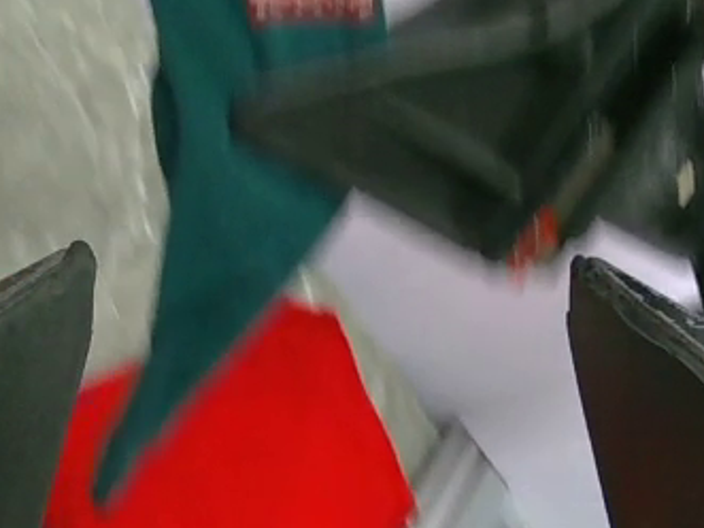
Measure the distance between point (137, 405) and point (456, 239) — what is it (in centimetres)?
9.9

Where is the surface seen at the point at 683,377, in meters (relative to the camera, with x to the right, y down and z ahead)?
(0.038, 0.013, 0.096)

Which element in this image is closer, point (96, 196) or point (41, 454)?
point (41, 454)

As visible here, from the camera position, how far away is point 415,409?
866 millimetres

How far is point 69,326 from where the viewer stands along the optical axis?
13.9 cm

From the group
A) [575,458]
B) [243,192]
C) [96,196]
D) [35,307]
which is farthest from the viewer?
[575,458]

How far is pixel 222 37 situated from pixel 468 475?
74.6cm

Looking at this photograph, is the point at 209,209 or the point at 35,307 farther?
the point at 209,209

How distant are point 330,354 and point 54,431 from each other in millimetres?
575

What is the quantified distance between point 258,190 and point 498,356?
680 mm

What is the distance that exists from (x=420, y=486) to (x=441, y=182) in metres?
0.63

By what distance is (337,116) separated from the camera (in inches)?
7.73

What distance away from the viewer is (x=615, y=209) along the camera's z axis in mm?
255

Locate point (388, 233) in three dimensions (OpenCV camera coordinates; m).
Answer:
(0.037, -0.033, 0.846)

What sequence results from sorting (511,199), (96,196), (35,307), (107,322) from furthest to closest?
(96,196) → (107,322) → (511,199) → (35,307)

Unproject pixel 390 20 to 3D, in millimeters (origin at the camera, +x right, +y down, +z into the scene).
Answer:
(10, -64, 215)

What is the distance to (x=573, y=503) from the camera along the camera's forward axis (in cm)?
88.5

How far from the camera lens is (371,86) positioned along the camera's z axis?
0.20 meters

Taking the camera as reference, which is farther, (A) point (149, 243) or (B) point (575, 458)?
(B) point (575, 458)

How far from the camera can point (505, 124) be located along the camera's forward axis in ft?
0.72

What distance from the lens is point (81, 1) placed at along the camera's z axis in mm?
775

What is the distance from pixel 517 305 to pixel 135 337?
1.230 feet

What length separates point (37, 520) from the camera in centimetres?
13.0
